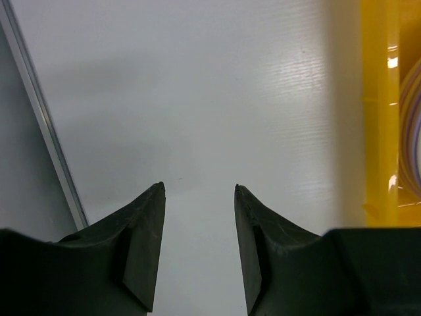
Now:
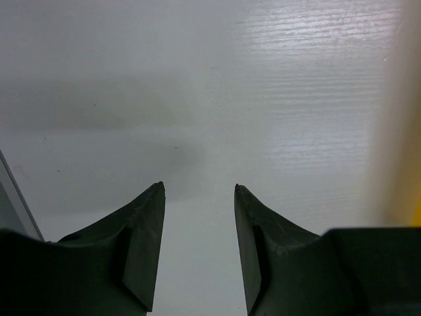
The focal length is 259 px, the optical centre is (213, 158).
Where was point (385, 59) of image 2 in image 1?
[307, 113]
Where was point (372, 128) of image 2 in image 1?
[312, 157]
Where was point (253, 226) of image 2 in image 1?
on the gripper
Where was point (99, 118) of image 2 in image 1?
[133, 163]
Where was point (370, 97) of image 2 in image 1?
[304, 137]
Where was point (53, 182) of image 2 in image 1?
[106, 206]
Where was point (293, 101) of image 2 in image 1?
[252, 143]
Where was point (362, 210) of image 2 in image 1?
[322, 218]
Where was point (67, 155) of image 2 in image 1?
[115, 188]
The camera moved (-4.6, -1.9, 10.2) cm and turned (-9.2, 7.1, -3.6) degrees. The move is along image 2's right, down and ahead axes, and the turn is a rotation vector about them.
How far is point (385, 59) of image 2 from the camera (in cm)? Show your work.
In image 1: (307, 113)
Lens distortion: small
Without the rotation = (307, 113) rotated by (9.2, -7.1, 3.6) degrees = (279, 76)
Shift in x = 279 - 385 = -106 px
Pixels from centre = 279 - 213 = 66 px
Depth = (focal length × move right - pixels from centre × move ahead) / shift = (259 × (-4.6) - 66 × 10.2) / (-106) = (-1191.4 - 673.2) / (-106) = -1864.6 / (-106) = 17.6 cm
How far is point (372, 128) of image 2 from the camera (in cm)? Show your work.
In image 1: (312, 157)
Lens distortion: small
Without the rotation = (312, 157) rotated by (9.2, -7.1, 3.6) degrees = (279, 121)
Shift in x = 279 - 372 = -93 px
Pixels from centre = 279 - 213 = 66 px
Depth = (focal length × move right - pixels from centre × move ahead) / shift = (259 × (-4.6) - 66 × 10.2) / (-93) = (-1191.4 - 673.2) / (-93) = -1864.6 / (-93) = 20.0 cm
